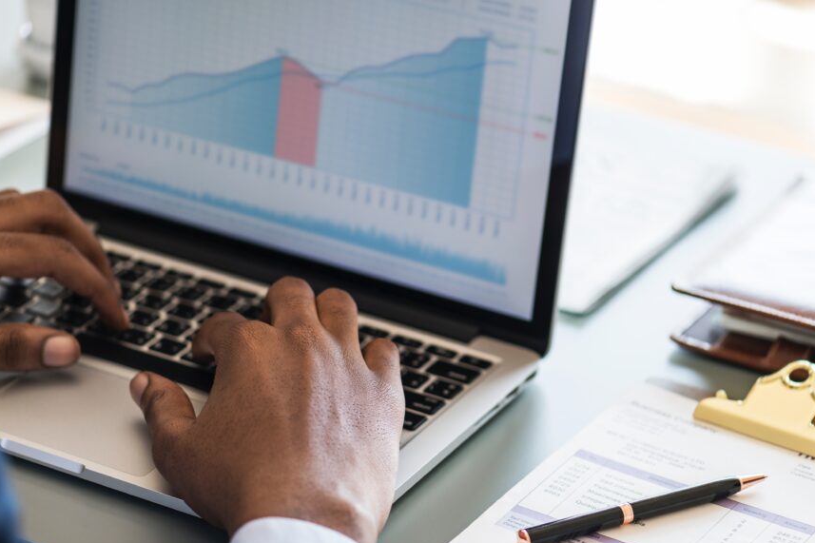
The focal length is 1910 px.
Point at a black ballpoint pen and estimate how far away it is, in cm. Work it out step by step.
Location: (632, 512)
Edge pixels: (515, 542), (765, 476)
Span in the image = √((765 − 515)² + (542 − 476)²) = 259 px
Actual span ≈ 11.2 cm
Depth = focal length × actual span / span in the image = 1910 × 11.2 / 259 = 82.6 cm
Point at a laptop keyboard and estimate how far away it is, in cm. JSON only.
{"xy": [180, 321], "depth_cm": 96.4}
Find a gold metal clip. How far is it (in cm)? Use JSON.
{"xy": [778, 412], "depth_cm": 91.1}
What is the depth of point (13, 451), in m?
0.865
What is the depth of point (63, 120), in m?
1.056
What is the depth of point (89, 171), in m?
1.061
